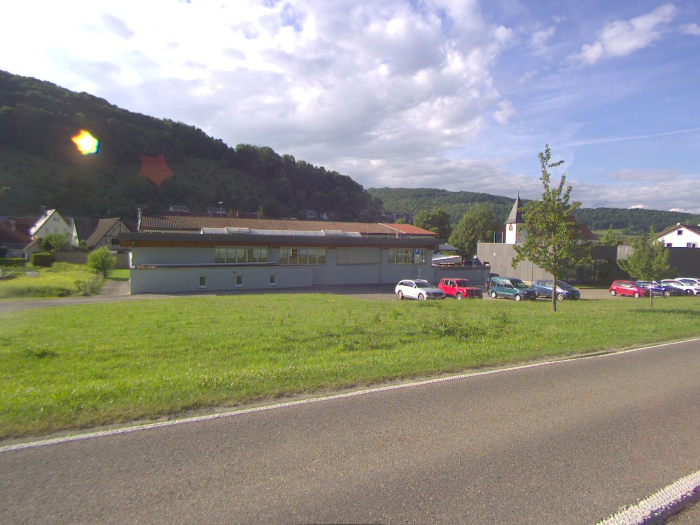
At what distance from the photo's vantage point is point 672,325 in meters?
11.2

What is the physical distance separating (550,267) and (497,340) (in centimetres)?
1200

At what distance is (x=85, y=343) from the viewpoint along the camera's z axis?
31.9 feet

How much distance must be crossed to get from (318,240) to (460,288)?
16801 millimetres

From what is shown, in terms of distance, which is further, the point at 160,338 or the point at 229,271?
the point at 229,271

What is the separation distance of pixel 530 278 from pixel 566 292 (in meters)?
22.5

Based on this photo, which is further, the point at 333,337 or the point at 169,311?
the point at 169,311

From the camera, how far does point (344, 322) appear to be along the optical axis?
1282 cm

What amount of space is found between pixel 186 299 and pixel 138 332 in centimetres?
1314

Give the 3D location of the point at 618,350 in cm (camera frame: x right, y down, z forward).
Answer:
(473, 148, 760)

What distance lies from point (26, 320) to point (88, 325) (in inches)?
131

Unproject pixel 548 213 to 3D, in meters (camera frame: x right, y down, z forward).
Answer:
(8.95, -2.13, 19.47)

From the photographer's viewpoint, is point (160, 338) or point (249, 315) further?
point (249, 315)

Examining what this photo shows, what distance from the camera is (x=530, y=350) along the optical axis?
7.53 meters

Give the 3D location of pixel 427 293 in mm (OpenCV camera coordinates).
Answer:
(4824, 1874, 26814)

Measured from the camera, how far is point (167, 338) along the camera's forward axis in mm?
10776

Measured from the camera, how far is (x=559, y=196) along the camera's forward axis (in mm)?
19584

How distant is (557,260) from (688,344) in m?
12.1

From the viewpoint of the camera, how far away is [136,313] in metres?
16.9

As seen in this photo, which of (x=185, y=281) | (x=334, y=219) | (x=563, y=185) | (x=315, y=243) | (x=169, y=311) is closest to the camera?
(x=169, y=311)

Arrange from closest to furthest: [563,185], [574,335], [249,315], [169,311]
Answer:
[574,335], [249,315], [169,311], [563,185]

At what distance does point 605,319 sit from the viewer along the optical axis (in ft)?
45.2

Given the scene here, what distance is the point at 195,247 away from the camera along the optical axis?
127 ft
